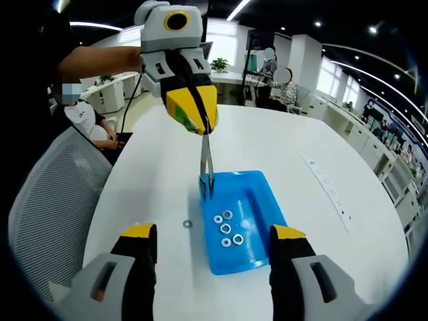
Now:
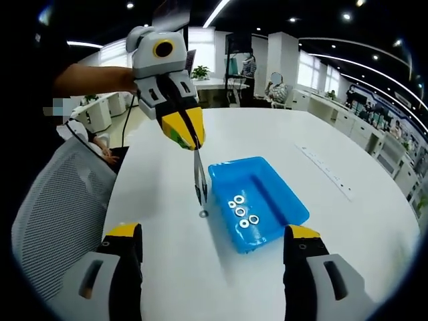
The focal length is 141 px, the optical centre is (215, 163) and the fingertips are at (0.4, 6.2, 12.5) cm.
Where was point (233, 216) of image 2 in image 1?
[217, 232]
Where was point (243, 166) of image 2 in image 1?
[239, 179]
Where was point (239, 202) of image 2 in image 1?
[227, 217]
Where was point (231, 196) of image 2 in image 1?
[219, 210]
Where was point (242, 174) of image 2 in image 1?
[237, 187]
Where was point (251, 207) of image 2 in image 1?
[238, 225]
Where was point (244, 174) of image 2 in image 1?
[239, 188]
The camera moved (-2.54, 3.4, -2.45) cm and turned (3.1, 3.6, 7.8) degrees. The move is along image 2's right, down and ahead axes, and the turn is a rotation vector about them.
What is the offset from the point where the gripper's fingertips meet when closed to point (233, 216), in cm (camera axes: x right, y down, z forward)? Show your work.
In image 1: (217, 232)
Lens distortion: too large to triangulate
Depth ~ 18.4 cm
Right of the camera ~ 2.6 cm
Down from the camera ~ 7.3 cm
Offset = (right, down, depth) - fingertips = (2.6, 7.3, 18.4) - (0.4, 6.2, 12.5) = (2.2, 1.1, 5.9) cm
Is that point where the fingertips would close? no
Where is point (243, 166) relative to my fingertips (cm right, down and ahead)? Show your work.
In image 1: (239, 179)
Lens distortion: small
With the camera's turn undone = (239, 179) rotated by (-3.1, -3.6, -7.8) degrees = (233, 184)
Parallax in y = 184 - 166 = 18 px
Pixels from centre = 184 - 163 = 21 px
Depth = (focal length * move down - pixels from centre * move ahead) / parallax = (141 * 3.4 - 21 * (-2.45)) / 18 = (479.4 - (-51.45)) / 18 = 530.85 / 18 = 29.5 cm
Right of the camera ~ 6.1 cm
Down from the camera ~ 0.7 cm
Offset = (right, down, depth) - fingertips = (6.1, 0.7, 29.5) - (0.4, 6.2, 12.5) = (5.7, -5.5, 17.0) cm
Is that point where the fingertips would close? no
